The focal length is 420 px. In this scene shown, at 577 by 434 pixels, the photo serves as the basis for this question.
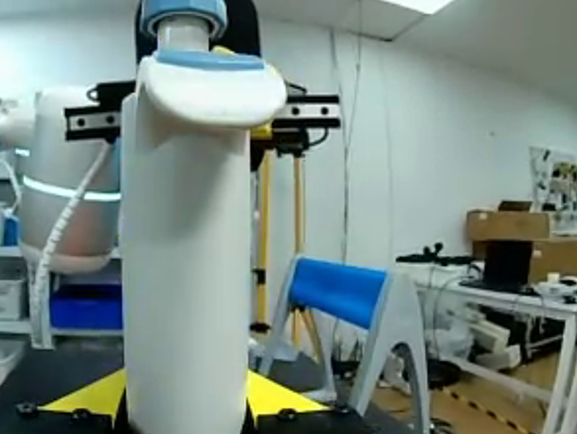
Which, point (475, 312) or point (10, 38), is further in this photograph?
point (475, 312)

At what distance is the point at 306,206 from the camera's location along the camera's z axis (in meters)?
2.949

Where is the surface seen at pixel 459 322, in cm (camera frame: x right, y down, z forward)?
(141.2, 81.1, 307.4)

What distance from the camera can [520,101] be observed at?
3.962 meters

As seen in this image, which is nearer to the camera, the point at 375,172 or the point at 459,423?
the point at 459,423

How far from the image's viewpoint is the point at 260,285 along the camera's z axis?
2.133 m

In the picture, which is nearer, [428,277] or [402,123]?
[428,277]

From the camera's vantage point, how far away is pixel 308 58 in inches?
119.13

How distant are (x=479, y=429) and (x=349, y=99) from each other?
2.437m

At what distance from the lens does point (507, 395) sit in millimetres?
2333

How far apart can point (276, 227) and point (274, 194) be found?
0.741 feet

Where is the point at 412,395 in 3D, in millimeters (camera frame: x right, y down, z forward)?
(162, 213, 464)

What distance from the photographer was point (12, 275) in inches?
85.68

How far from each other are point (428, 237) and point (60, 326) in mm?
2811

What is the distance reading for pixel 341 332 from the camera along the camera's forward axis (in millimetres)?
3009

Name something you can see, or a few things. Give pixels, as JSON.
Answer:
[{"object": "pipette", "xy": [190, 356]}]

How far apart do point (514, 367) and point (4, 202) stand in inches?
152.04

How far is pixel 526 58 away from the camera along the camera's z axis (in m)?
3.436
